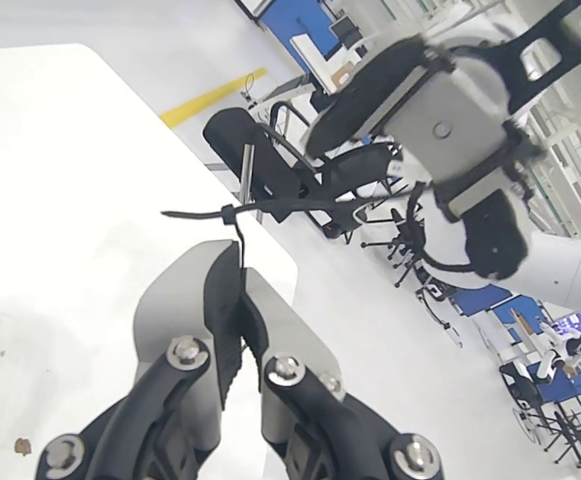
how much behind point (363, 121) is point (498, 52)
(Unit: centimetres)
4.8 centimeters
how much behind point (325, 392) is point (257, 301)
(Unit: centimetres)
3.0 centimeters
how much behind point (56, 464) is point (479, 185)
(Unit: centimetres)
12.8 centimeters
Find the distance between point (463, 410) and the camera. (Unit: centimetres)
328.0 centimeters
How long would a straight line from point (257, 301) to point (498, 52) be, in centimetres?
21.6 centimeters
